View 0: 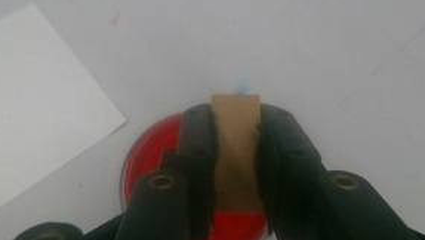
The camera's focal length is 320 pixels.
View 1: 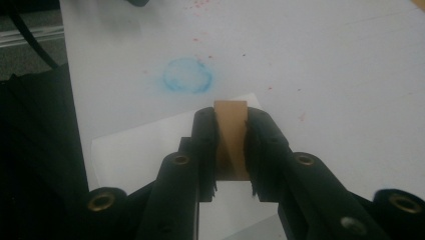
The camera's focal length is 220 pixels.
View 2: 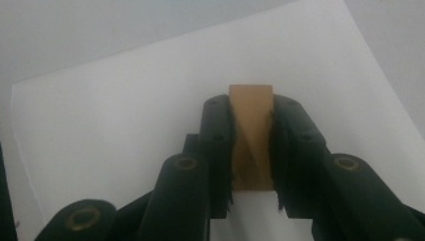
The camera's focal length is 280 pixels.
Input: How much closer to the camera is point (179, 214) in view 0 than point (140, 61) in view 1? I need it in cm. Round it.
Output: 16
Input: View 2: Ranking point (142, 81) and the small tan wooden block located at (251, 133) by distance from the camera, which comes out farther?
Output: point (142, 81)
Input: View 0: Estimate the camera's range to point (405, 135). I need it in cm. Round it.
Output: 20
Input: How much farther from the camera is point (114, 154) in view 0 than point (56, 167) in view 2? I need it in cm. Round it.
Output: 6
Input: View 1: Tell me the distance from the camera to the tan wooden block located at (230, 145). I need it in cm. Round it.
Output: 10
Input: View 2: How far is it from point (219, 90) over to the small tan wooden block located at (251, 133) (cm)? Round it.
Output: 3
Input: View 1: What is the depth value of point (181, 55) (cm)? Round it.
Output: 23
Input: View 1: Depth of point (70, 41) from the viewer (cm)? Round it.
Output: 22
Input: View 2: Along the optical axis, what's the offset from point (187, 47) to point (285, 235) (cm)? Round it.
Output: -2
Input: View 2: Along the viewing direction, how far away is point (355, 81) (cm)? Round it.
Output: 12
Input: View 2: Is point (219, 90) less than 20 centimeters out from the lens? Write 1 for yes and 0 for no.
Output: 1
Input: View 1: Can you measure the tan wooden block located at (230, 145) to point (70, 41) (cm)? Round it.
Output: 22
